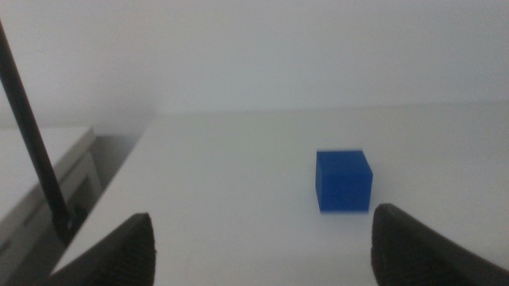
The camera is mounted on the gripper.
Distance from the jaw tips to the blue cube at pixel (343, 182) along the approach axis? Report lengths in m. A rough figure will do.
The axial distance from the jaws to the blue cube at pixel (343, 182) is 0.23 m.
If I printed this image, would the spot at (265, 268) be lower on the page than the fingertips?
Yes.
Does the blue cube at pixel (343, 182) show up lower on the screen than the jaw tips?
No.
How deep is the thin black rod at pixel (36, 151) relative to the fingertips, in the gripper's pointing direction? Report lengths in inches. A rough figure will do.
The gripper's remaining advance to be level with the thin black rod at pixel (36, 151) is 12 in.
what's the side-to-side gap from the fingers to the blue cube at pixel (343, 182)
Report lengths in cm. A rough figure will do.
Seen from the wrist camera, the blue cube at pixel (343, 182) is offset from the fingertips by 9 cm to the right.
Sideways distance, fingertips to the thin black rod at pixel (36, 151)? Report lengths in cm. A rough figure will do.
To line the gripper up with the thin black rod at pixel (36, 151), it needs to move 26 cm to the left.
